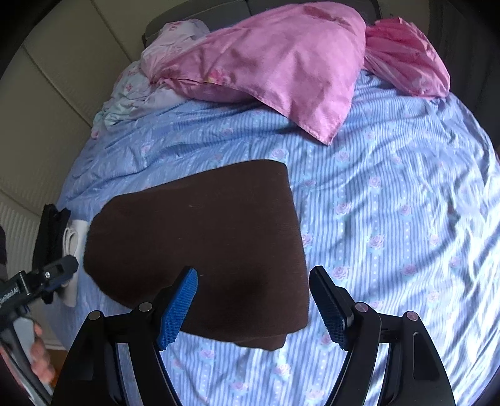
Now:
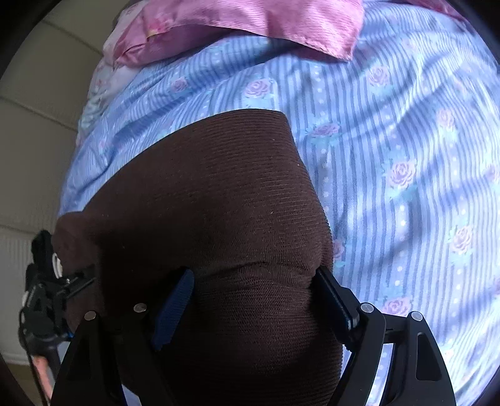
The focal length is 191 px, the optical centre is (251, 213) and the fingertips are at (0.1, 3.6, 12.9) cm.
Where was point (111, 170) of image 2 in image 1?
[156, 175]
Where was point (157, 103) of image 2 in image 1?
[209, 138]
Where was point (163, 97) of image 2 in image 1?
[214, 136]
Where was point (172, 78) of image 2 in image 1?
[224, 126]
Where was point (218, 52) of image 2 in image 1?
[257, 120]
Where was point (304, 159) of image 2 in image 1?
[296, 197]
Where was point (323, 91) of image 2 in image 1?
[311, 162]
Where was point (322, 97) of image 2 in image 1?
[310, 165]
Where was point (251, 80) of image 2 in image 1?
[275, 147]
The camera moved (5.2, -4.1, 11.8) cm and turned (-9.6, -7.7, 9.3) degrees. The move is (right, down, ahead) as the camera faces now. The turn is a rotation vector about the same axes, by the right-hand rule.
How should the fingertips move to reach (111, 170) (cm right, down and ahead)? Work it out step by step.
In image 1: (156, 175)
Lens distortion: too large to triangulate
Depth ≈ 22.9 cm
Right of the camera ≈ -21.5 cm
Down from the camera ≈ -6.5 cm
Offset = (right, down, depth) − fingertips = (-21.5, -6.5, 22.9) − (0.1, 3.6, 12.9) = (-21.6, -10.1, 10.0) cm
Between the fingers? no
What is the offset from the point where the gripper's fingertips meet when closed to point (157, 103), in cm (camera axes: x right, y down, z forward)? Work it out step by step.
In image 1: (209, 138)
Lens distortion: too large to triangulate
Depth ≈ 17.9 cm
Right of the camera ≈ -11.2 cm
Down from the camera ≈ -13.0 cm
Offset = (right, down, depth) − fingertips = (-11.2, -13.0, 17.9) − (0.1, 3.6, 12.9) = (-11.3, -16.6, 5.0) cm
Between the fingers? no
